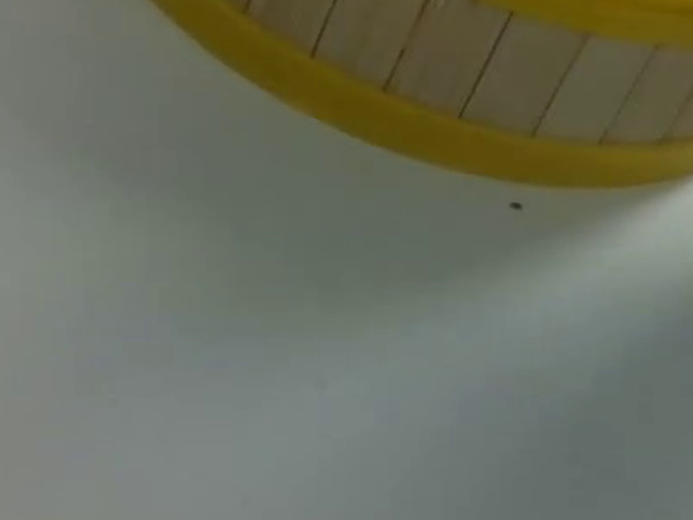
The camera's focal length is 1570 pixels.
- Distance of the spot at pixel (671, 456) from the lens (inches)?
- 13.7 inches
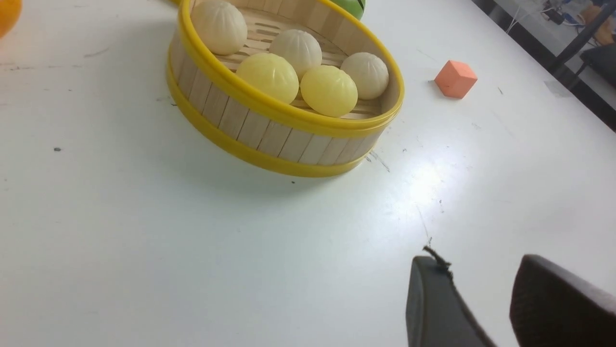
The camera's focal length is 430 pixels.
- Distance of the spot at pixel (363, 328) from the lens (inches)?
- 12.4 inches
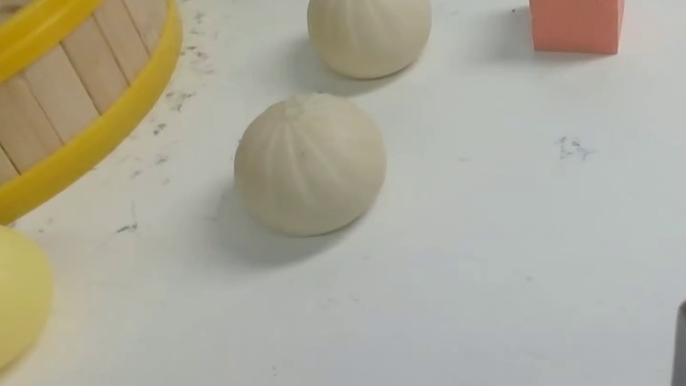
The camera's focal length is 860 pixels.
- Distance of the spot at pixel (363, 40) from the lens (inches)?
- 13.1 inches
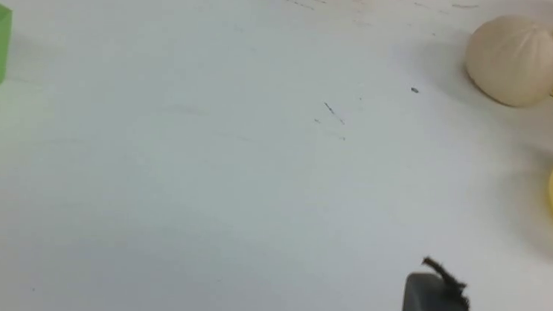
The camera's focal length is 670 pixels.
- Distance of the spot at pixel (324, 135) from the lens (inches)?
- 12.1 inches
